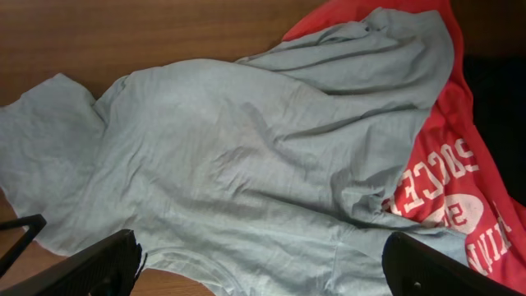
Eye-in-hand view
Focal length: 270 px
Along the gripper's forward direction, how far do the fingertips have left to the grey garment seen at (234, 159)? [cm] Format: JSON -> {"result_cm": 28.5}
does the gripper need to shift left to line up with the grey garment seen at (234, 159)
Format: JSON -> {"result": true}
